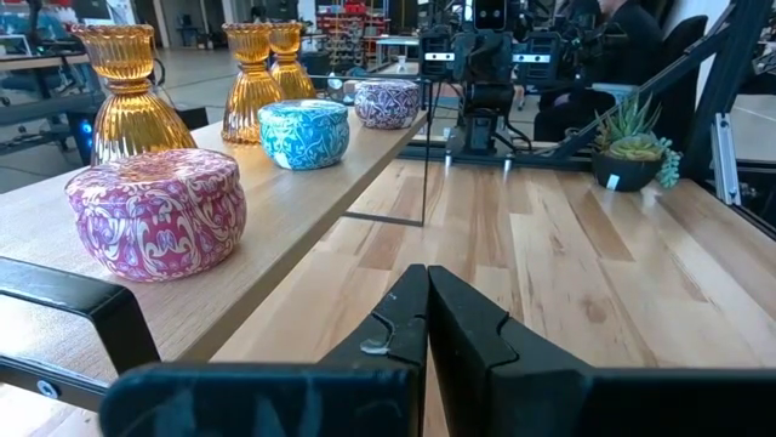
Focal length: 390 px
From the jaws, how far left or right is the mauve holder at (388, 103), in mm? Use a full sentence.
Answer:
I need to move sideways to line up with the mauve holder at (388, 103), and the move is 13 millimetres to the left.
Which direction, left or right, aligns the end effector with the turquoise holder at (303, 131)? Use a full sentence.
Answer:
From the hand's current position, the turquoise holder at (303, 131) is to the left.
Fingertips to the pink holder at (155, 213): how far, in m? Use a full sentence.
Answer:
From the fingertips, the distance to the pink holder at (155, 213) comes to 0.102 metres.
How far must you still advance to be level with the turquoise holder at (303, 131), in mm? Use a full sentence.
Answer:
Measured along the approach axis, the fingertips are short of the turquoise holder at (303, 131) by 171 millimetres.
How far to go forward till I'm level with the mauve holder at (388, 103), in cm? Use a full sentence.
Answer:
The fingertips would draw even with the mauve holder at (388, 103) after a forward move of 27.9 centimetres.
